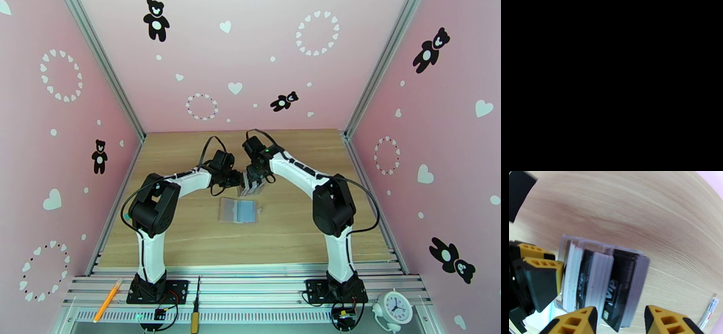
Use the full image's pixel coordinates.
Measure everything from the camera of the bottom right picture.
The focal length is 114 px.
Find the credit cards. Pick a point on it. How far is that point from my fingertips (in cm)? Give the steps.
Where the fingertips would meet: pixel (621, 311), depth ≈ 9.0 cm
Credit cards: pixel (623, 278), depth ≈ 11.0 cm
Ahead = object depth − fingertip depth = 11.0 − 9.0 = 2.0 cm
Right of the fingertips ≈ 0.1 cm
Down from the fingertips ≈ -2.6 cm
Straight-line distance = √(ahead² + right² + down²) = √(2.0² + 0.1² + (-2.6)²) = 3.3 cm
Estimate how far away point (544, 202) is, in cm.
15.8
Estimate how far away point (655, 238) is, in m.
0.187
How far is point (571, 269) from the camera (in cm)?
11.9
